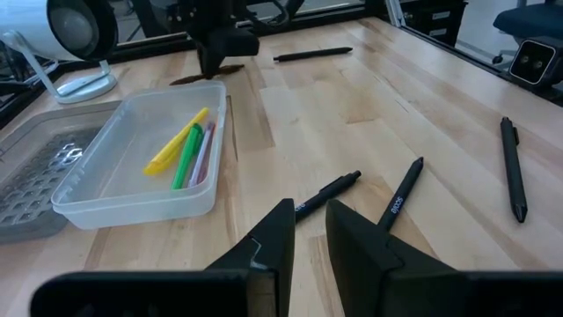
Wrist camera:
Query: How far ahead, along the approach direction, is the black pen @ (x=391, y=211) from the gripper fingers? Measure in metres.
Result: 0.110 metres
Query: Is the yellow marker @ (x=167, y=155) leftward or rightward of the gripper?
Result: left
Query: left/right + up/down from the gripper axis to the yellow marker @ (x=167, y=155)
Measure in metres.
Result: left 0.143 metres, down 0.048 metres
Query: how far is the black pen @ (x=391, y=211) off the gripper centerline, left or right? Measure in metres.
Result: right 0.079 metres
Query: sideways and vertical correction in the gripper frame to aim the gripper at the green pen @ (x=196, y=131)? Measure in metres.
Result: left 0.119 metres, down 0.030 metres
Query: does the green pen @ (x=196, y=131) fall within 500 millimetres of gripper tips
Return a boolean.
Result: true
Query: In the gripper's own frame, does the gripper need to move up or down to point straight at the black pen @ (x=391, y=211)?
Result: down
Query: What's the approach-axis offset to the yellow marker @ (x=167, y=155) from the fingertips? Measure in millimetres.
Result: 208 millimetres
